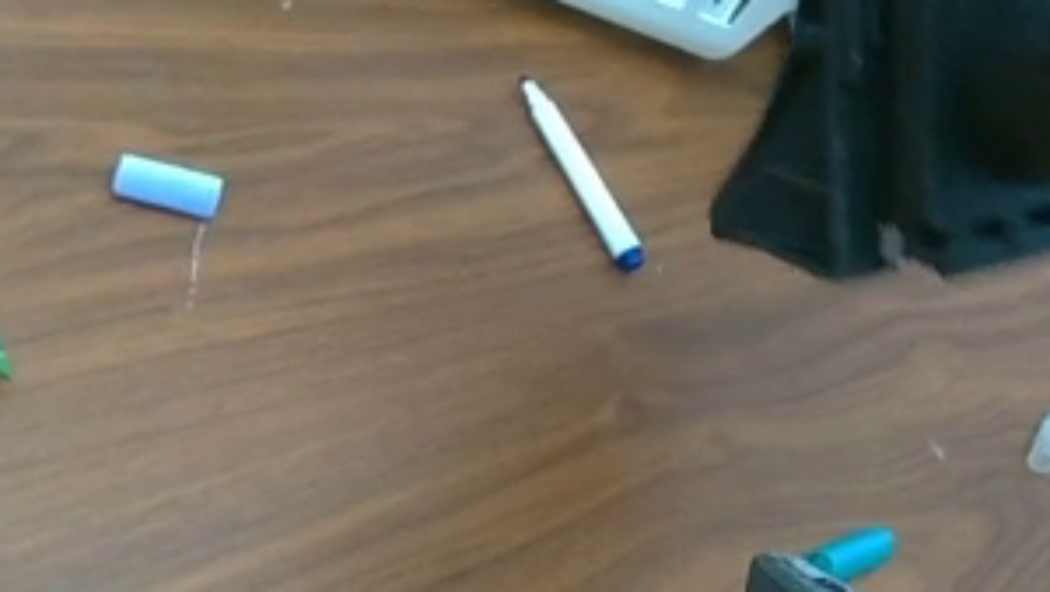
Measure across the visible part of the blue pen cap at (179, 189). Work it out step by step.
Actual span ≈ 3.1 cm
Edges: (114, 171), (218, 200)
Apparent span = sqrt((218 - 114)^2 + (200 - 171)^2) = 108 px
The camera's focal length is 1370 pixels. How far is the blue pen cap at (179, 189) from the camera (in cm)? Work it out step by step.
Depth = focal length * actual span / apparent span = 1370 * 3.1 / 108 = 39.3 cm
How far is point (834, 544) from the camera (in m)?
0.436
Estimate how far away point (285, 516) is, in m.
0.362
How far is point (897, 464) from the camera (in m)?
0.477
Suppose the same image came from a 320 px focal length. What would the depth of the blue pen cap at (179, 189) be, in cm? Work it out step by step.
Depth = focal length * actual span / apparent span = 320 * 3.1 / 108 = 9.2 cm
